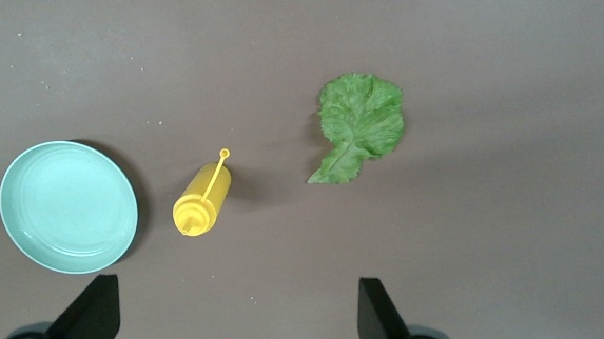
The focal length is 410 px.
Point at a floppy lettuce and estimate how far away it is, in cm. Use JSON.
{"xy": [362, 118], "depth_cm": 54.9}
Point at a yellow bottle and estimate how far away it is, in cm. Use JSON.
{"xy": [197, 207], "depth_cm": 43.1}
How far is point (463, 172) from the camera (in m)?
0.56
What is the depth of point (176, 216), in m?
0.43
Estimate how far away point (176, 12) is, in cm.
53.7
